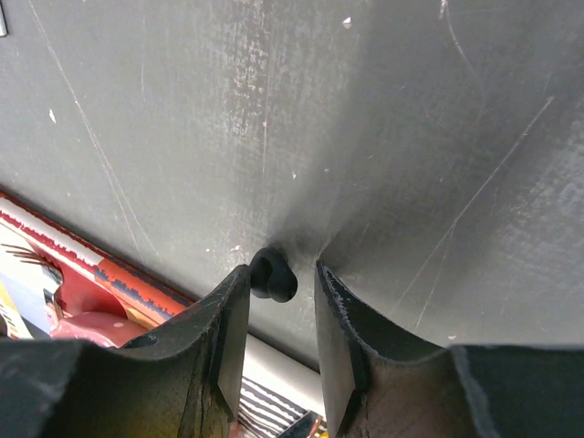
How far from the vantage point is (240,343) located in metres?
0.109

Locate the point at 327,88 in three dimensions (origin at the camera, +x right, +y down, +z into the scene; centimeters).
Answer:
(1.1, -4.0, 10.7)

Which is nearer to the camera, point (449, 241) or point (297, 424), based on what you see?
point (449, 241)

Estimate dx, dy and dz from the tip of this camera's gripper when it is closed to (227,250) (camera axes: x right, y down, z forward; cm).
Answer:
(-2.7, -0.7, 2.2)

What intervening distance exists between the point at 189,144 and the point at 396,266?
9.4cm

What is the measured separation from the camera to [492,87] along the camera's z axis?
3.48 inches

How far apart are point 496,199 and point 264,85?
79mm

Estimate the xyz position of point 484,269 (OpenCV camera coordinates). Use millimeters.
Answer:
(64, 16, 117)

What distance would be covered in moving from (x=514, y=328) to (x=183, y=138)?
5.60 inches

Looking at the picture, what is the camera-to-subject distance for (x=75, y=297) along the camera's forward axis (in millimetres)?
294

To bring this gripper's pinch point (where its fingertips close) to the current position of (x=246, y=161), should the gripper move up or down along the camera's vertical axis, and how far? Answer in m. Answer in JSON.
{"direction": "up", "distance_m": 0.043}

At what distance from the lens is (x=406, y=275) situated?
0.132 meters

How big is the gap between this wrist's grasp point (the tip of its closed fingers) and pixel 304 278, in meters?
0.014

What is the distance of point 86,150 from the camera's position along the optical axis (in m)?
0.178

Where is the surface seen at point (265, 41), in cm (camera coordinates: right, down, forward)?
(-0.8, -5.5, 10.8)

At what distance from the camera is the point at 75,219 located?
8.79 inches

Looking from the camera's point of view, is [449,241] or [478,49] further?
[449,241]

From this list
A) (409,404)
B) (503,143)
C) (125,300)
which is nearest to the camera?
(409,404)

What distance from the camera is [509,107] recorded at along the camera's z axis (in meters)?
0.089

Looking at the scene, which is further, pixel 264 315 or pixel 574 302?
pixel 264 315

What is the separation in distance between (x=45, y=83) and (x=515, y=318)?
0.219 metres

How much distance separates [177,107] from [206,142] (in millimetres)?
17

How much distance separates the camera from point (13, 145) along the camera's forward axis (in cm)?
20.7

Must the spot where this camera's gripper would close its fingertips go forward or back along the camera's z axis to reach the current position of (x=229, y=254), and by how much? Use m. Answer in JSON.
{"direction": "forward", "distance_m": 0.023}

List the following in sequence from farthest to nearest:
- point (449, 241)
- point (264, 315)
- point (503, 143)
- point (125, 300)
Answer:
point (125, 300)
point (264, 315)
point (449, 241)
point (503, 143)

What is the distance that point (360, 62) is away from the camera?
9.9 centimetres

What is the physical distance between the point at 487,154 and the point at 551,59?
0.026m
